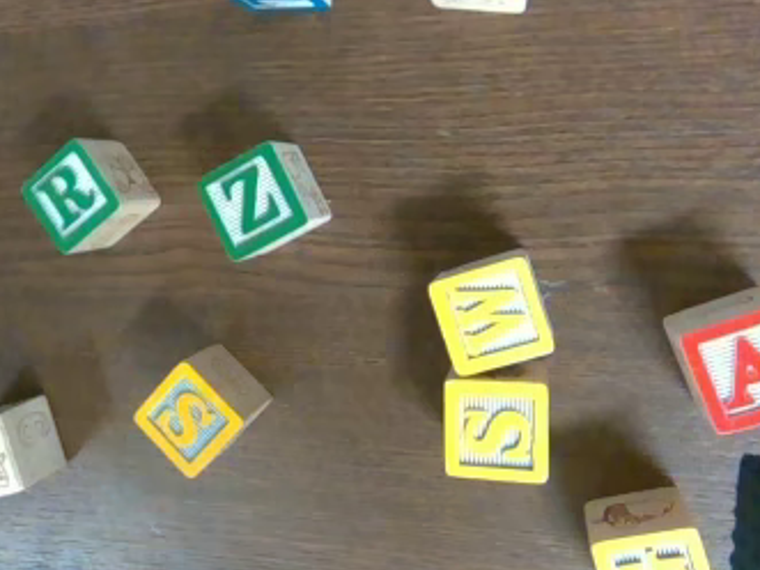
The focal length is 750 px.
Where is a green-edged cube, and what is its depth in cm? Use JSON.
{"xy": [258, 191], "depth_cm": 24.1}
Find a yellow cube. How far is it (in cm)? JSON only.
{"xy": [492, 407], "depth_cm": 22.4}
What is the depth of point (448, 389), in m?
0.228
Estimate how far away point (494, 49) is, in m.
0.247
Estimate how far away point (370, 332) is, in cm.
26.4
